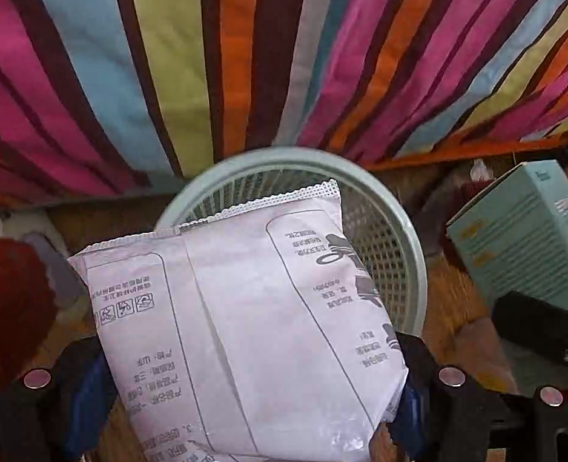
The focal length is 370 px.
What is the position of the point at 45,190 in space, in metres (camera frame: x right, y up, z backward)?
(-0.205, 0.034, -0.274)

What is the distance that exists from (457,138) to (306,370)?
0.378 meters

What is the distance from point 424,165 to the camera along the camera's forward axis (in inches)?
23.28

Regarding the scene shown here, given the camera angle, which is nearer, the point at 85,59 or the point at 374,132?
the point at 85,59

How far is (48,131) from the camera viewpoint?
18.4 centimetres

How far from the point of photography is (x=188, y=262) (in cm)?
8.8

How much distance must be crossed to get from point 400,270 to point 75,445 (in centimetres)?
31.8

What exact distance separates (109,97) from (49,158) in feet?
0.261

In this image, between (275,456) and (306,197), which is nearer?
(275,456)

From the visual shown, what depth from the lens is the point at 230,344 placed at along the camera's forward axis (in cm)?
7.8

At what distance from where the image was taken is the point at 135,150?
238 mm

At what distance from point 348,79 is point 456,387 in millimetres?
190

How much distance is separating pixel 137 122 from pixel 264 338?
0.177 meters

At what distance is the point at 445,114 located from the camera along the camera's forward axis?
0.295m

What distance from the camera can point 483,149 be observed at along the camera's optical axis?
1.460 ft

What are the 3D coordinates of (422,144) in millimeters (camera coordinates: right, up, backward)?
(149, 90, -372)

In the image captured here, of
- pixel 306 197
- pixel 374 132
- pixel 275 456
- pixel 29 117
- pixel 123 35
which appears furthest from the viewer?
pixel 374 132

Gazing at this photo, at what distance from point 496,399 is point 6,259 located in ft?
1.030

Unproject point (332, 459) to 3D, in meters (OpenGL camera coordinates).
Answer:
(0.011, -0.048, -0.067)

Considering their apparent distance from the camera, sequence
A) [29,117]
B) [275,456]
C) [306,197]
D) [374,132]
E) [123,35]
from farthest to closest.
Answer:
[374,132]
[29,117]
[123,35]
[306,197]
[275,456]

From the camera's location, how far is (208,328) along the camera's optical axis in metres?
0.079

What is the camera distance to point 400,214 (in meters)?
0.319
